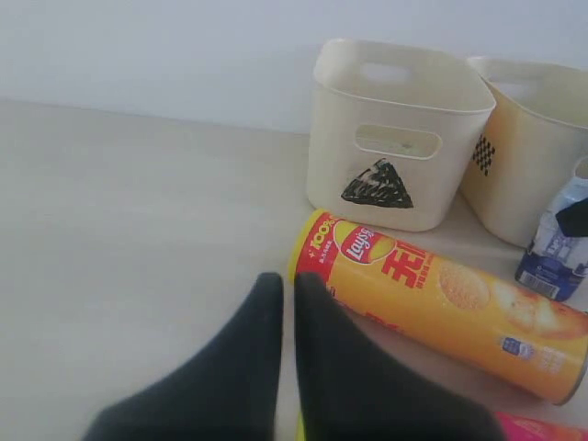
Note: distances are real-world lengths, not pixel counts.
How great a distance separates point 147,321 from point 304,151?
14.04 inches

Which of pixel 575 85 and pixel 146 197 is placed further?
pixel 575 85

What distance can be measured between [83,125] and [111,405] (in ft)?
1.482

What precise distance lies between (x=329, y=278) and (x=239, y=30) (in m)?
0.396

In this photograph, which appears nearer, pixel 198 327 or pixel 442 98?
pixel 198 327

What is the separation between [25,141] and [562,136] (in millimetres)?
609

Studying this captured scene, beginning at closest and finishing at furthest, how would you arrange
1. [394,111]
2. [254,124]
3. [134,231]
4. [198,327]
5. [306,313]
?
[306,313] → [198,327] → [394,111] → [134,231] → [254,124]

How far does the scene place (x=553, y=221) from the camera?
1.286 feet

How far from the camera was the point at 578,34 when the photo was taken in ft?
1.917

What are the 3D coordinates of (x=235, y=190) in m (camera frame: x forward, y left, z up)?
(0.540, 0.068, 0.011)

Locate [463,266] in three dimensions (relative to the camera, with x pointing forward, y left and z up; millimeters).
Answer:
(349, -131, -51)

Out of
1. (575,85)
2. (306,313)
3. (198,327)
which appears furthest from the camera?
(575,85)

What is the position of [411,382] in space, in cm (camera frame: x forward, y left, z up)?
(6.3, -1.6, -2.5)

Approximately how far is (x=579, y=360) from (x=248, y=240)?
291 millimetres

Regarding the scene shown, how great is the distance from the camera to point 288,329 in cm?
10.8

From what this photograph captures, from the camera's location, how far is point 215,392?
2.44 inches

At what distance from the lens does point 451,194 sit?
1.601ft

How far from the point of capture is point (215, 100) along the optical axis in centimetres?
66.9

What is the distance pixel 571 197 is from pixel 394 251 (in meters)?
0.158

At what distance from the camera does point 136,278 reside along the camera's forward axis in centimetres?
39.8

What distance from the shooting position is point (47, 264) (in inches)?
15.84

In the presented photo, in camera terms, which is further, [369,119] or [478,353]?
[369,119]

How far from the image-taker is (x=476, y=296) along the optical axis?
0.322 m
